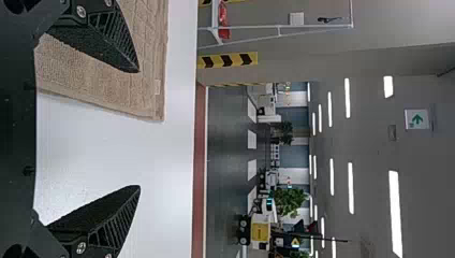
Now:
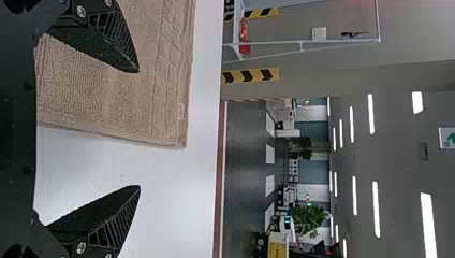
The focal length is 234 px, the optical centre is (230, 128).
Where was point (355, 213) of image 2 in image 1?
[332, 193]
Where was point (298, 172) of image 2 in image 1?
[280, 157]
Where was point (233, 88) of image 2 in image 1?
[212, 73]
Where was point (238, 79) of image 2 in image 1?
[218, 63]
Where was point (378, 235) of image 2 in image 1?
[352, 212]
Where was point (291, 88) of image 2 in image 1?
[270, 73]
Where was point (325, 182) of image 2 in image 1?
[305, 165]
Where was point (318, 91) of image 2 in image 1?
[295, 76]
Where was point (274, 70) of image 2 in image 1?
[253, 54]
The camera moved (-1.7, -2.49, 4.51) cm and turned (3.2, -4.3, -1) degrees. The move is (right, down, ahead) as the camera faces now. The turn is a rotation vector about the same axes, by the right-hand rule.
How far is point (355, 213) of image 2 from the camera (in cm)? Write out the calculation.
Match in image 1: (332, 193)
Lens distortion: small
Corrected for the turn = (332, 193) rotated by (-3.2, 4.3, 1) degrees = (354, 212)
Parallax in x = 354 - 355 = -1 px, too small to triangulate
Estimated depth ~ 756.0 cm
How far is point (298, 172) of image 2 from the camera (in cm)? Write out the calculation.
Match in image 1: (280, 157)
Lens distortion: small
Corrected for the turn = (280, 157) rotated by (-3.2, 4.3, 1) degrees = (299, 172)
Parallax in x = 299 - 298 = 1 px, too small to triangulate
Estimated depth ~ 1403.5 cm
